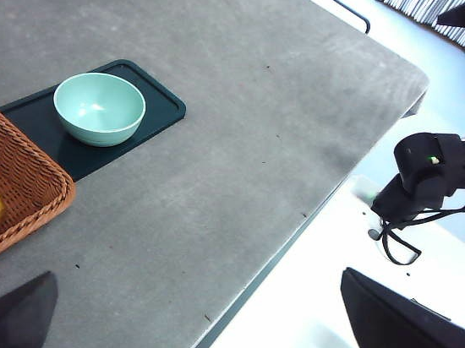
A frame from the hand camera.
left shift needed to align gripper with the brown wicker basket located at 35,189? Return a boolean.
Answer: True
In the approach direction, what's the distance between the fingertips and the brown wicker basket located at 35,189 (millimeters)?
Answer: ~321mm
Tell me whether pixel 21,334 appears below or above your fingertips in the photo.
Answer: Below
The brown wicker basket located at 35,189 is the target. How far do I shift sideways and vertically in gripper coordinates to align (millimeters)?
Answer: 196mm left / 90mm down
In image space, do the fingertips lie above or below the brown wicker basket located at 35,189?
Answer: Below
